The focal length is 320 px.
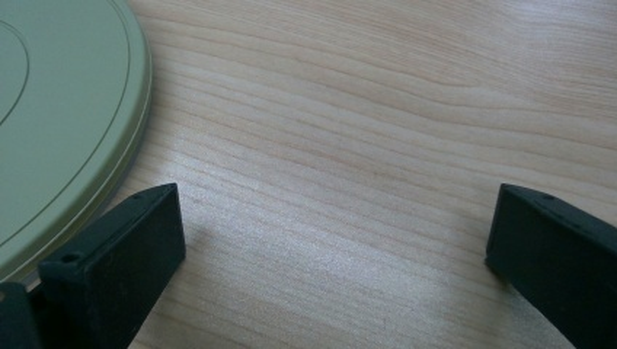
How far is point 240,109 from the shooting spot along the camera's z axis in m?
0.119

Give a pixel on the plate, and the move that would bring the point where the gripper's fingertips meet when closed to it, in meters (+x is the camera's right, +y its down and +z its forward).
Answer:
(58,109), offset (-0.096, -0.029, -0.003)

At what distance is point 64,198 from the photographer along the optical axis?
95 millimetres

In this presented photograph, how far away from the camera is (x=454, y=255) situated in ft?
0.310

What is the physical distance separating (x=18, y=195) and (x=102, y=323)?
7.0cm

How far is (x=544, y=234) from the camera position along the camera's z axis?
6.6 centimetres

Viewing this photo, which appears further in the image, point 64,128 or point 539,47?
point 539,47

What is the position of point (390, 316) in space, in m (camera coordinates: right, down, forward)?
(0.023, 0.039, 0.087)

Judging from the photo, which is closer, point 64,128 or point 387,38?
point 64,128

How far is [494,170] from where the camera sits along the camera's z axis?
107 millimetres

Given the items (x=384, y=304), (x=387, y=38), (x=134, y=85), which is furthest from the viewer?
(x=387, y=38)

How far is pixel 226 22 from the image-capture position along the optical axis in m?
0.141

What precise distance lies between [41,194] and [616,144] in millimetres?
191

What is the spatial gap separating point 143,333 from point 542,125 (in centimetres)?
14.7

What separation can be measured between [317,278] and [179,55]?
4.16 inches

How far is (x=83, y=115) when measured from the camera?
0.356 feet

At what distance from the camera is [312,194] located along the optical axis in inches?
4.07

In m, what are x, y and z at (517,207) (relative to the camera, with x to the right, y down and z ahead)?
(0.048, 0.008, 0.073)
